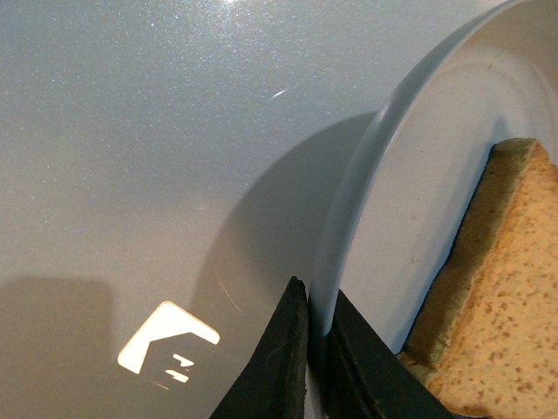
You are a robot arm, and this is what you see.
which is nearer, the surface at (291, 367) or the surface at (212, 70)
Answer in a sentence. -> When the surface at (291, 367) and the surface at (212, 70) are compared by distance to the camera, the closer is the surface at (291, 367).
Does the surface at (89, 87) lie beyond 17 cm of the camera? -> nope
Please compute the straight-line distance between the surface at (362, 168) and the surface at (311, 47). [cm] Answer in a sentence. -> In the real scene, the surface at (362, 168) and the surface at (311, 47) are separated by 9.1 cm, point to point.
Range to the surface at (362, 168) in cm? Answer in a sentence. -> The distance between the lens and the surface at (362, 168) is 7.9 cm.
